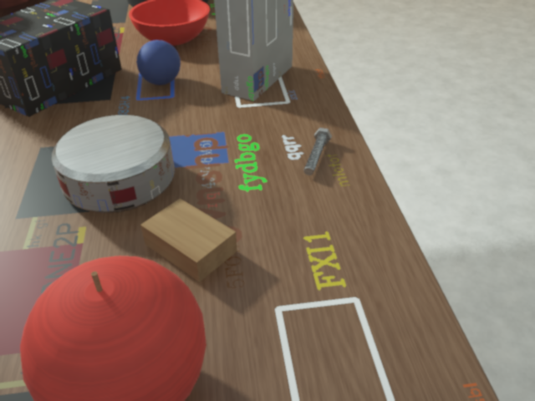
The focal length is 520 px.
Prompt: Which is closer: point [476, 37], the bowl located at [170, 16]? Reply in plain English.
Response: The bowl located at [170, 16] is nearer the lens.

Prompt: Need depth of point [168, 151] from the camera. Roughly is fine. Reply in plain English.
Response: 378 millimeters.

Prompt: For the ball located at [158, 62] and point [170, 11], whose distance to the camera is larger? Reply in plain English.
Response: I think point [170, 11].

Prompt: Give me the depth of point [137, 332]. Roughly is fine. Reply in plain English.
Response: Around 209 millimeters.

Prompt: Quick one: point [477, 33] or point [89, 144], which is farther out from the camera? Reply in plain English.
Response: Point [477, 33], it's more distant.

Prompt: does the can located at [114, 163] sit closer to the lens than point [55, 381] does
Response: nope

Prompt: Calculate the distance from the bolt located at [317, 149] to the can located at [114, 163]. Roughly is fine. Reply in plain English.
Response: ~156 millimeters

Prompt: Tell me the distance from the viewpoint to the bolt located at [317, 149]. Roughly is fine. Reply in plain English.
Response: Roughly 412 millimeters.

